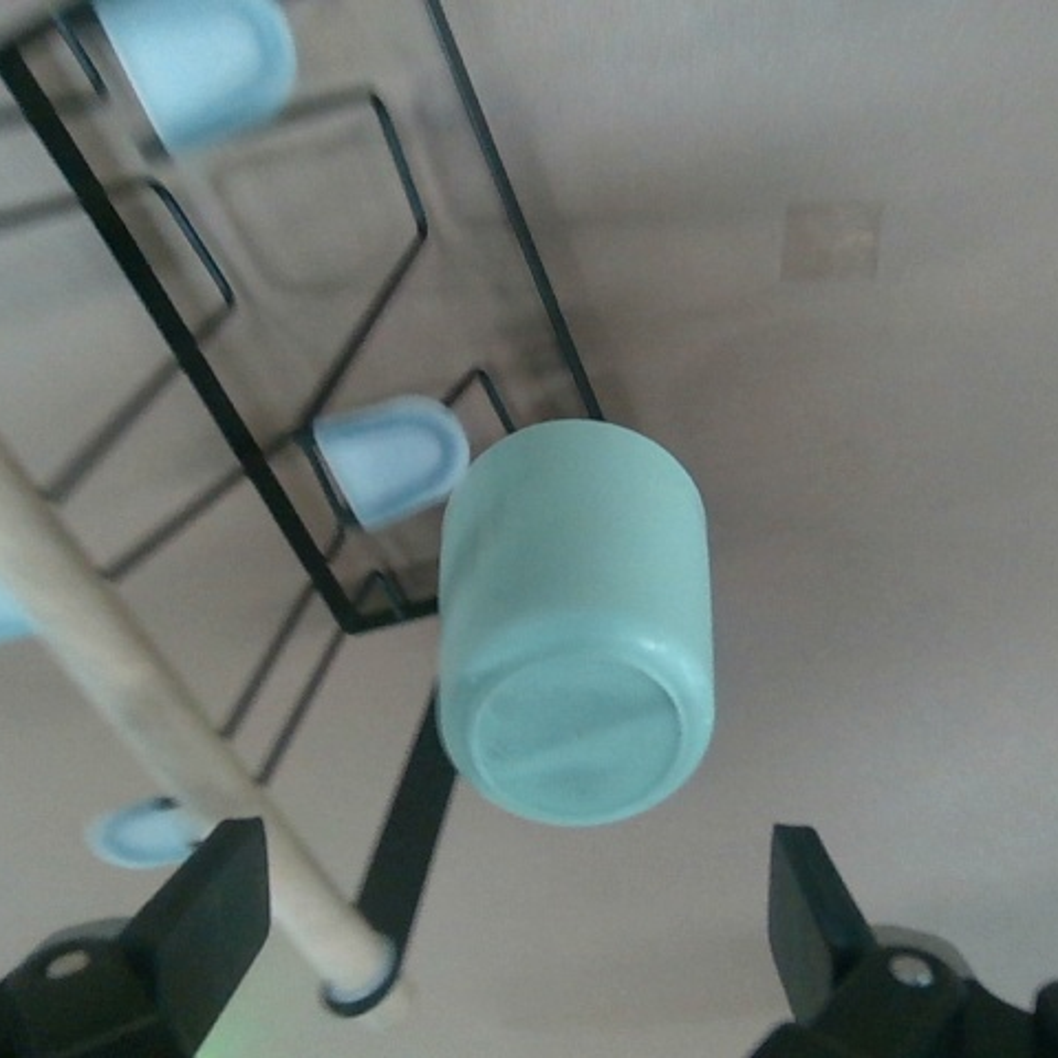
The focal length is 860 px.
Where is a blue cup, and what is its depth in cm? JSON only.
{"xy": [574, 552], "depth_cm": 18.7}
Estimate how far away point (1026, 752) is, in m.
0.366
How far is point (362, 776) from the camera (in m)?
0.405
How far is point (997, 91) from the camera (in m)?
0.244
